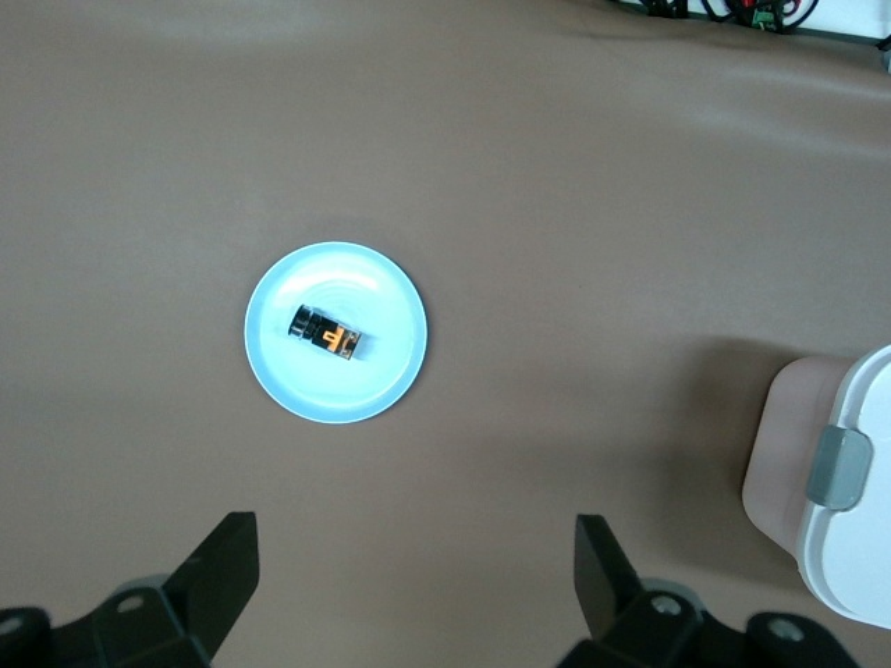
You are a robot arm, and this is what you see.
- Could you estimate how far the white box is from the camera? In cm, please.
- around 43.3 centimetres
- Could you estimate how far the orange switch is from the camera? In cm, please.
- around 52.9 centimetres
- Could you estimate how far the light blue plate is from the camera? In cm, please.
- around 56.7 centimetres
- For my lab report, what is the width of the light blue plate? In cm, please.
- around 18.8 centimetres
